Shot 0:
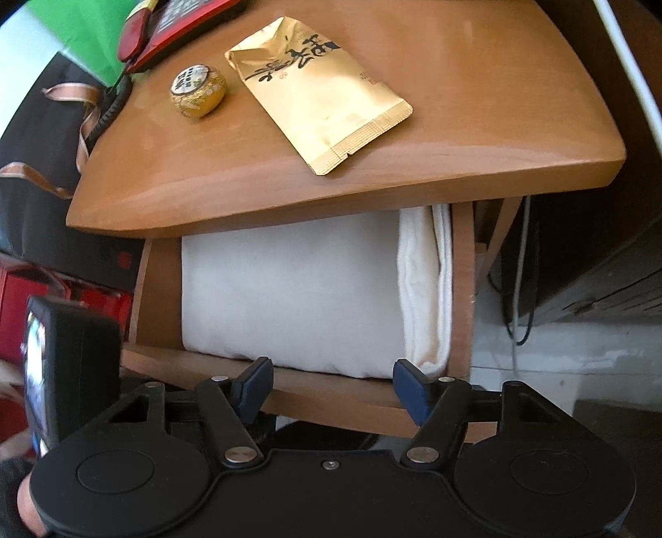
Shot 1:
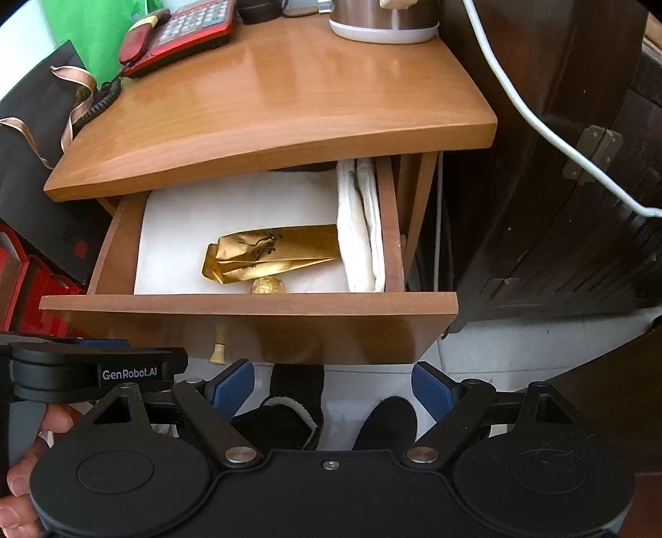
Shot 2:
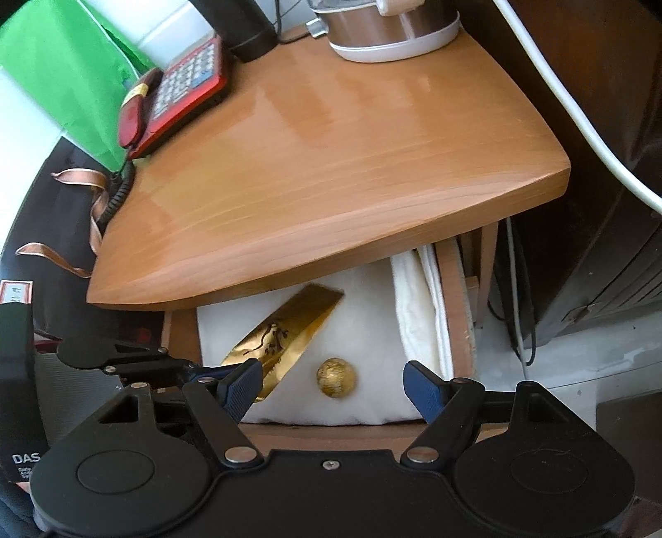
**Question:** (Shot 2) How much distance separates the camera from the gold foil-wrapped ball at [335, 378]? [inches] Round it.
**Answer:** around 11 in

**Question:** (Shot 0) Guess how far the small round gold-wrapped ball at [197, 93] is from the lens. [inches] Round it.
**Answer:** around 6 in

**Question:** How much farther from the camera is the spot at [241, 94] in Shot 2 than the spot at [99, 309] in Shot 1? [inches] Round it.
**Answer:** 4 in

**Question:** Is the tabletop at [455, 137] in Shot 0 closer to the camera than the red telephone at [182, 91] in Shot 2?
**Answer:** yep

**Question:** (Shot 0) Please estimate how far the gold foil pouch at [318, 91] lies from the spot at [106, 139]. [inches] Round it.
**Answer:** around 11 in

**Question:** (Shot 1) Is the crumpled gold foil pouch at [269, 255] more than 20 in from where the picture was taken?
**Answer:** nope

